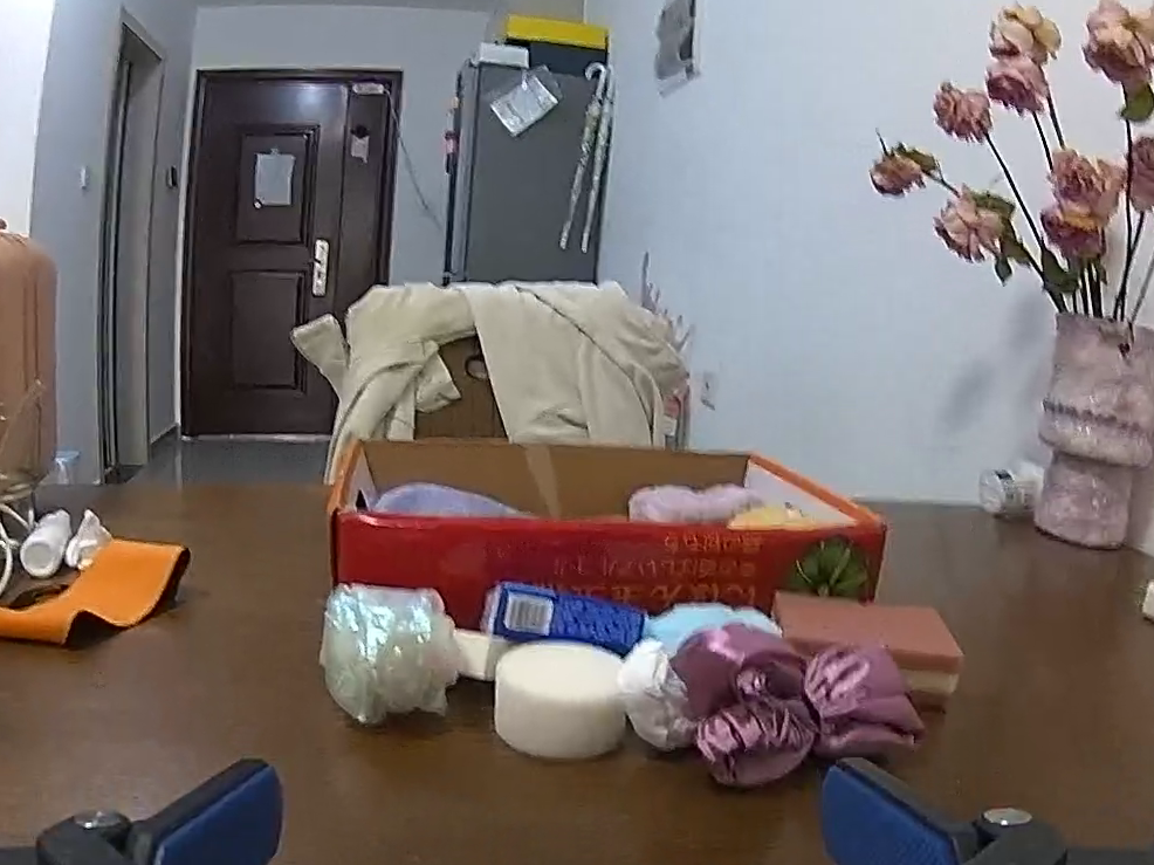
Would you say the white sponge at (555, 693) is wider than 0.093 metres? Write 1 for yes and 0 for no.
Answer:
0
Tell me if the white sponge is up or down from the red box at (581, 540) in this photo.
Answer:
down
